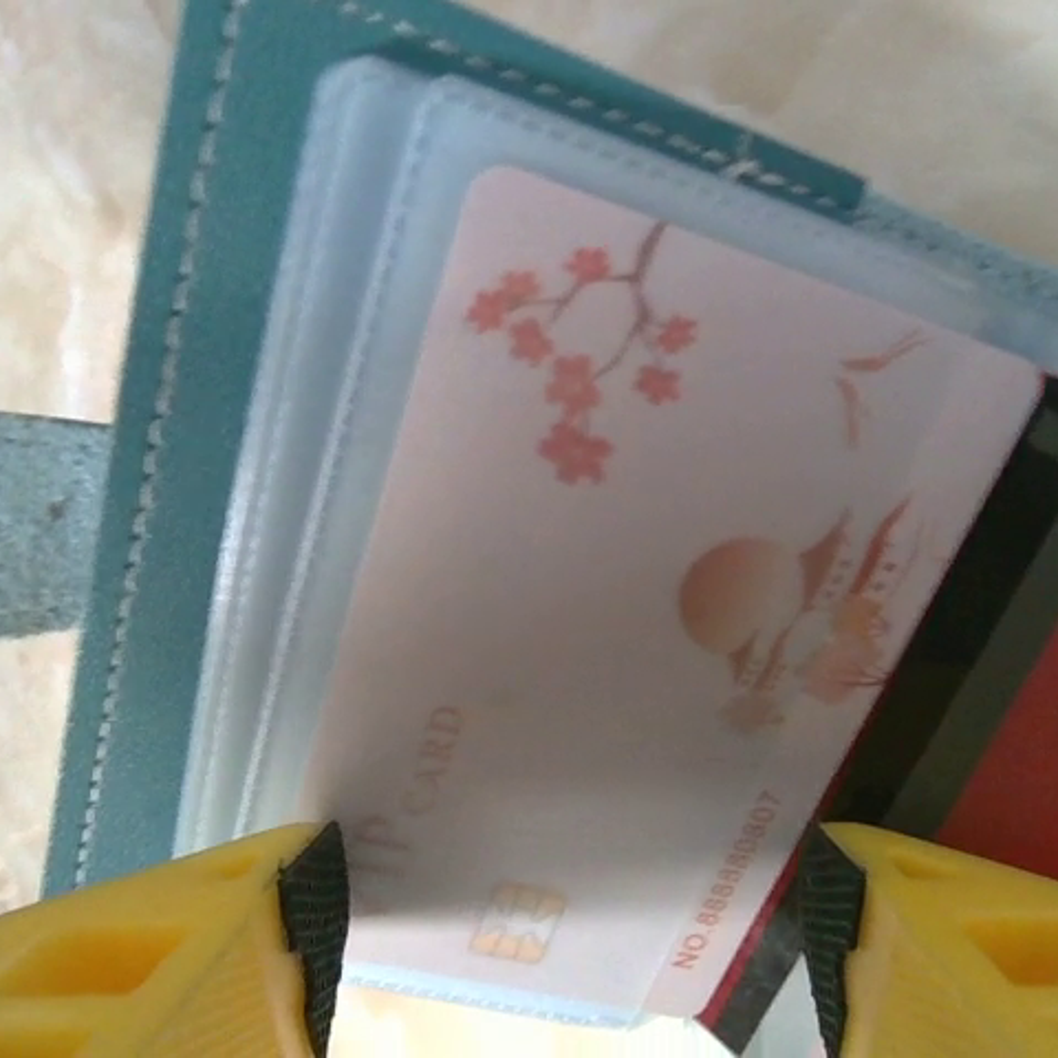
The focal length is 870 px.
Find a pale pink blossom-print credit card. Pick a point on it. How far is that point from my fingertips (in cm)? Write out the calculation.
Where the fingertips would meet: at (574, 866), depth: about 9.3 cm
Pale pink blossom-print credit card: at (693, 472), depth: about 7.4 cm
Ahead = object depth - fingertip depth = 7.4 - 9.3 = -1.9 cm
Right of the fingertips: about 1.0 cm
Down from the fingertips: about -4.1 cm
Total distance = sqrt(ahead^2 + right^2 + down^2) = sqrt((-1.9)^2 + 1.0^2 + (-4.1)^2) = 4.6 cm
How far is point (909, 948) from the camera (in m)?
0.067
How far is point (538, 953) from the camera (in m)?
0.098
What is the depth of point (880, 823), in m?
0.089
